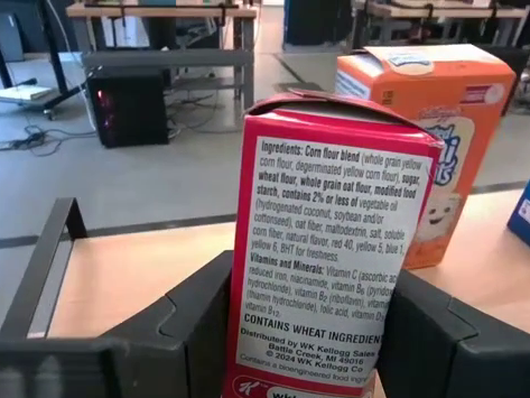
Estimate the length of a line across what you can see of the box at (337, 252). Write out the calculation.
Actual size ≈ 3.6 cm
Endpoints: (236, 245), (403, 258)
Apparent size = sqrt((403 - 236)^2 + (258 - 245)^2) = 168 px
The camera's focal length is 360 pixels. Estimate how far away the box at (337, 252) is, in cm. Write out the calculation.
Distance from the camera = focal length * actual size / apparent size = 360 * 3.6 / 168 = 7.7 cm
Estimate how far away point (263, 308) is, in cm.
8.3
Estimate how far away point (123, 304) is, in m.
0.200
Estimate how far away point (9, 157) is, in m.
2.413
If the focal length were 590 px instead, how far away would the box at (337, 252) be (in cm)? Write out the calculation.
Distance from the camera = focal length * actual size / apparent size = 590 * 3.6 / 168 = 12.6 cm
